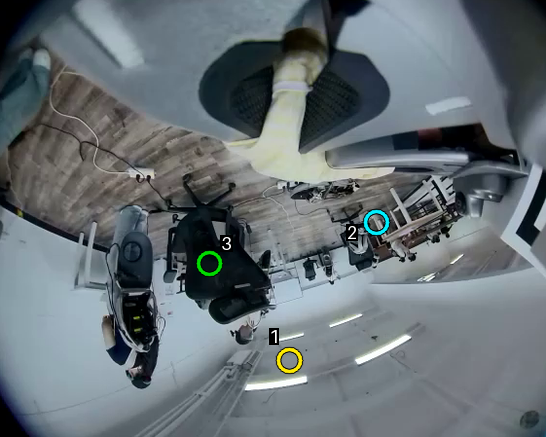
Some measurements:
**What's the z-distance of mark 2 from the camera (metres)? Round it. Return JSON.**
{"value_m": 2.8}

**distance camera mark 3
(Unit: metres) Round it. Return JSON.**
{"value_m": 0.8}

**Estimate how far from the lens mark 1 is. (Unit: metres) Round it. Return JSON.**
{"value_m": 3.2}

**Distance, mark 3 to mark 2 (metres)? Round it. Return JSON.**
{"value_m": 3.3}

